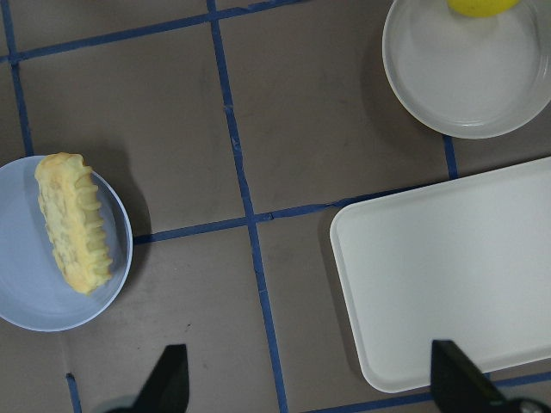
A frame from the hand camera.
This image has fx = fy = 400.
1. From where this photo was taken, how far away is the plate seen at x=34, y=293? Use centimetres.
Approximately 47.5 cm.
2. Gripper needs to go left or right to reach the bread seen at x=76, y=222?
Left.
3. If I'm looking through this camera, how far away is the bread seen at x=76, y=222? Use centimetres.
Approximately 41.2 cm.
4. Which direction along the image's vertical axis must the gripper shift to point at the bread seen at x=76, y=222?
Up.
5. What left-right shift would put the TCP in line with the plate seen at x=34, y=293? Use centimetres.
30.3 cm left.
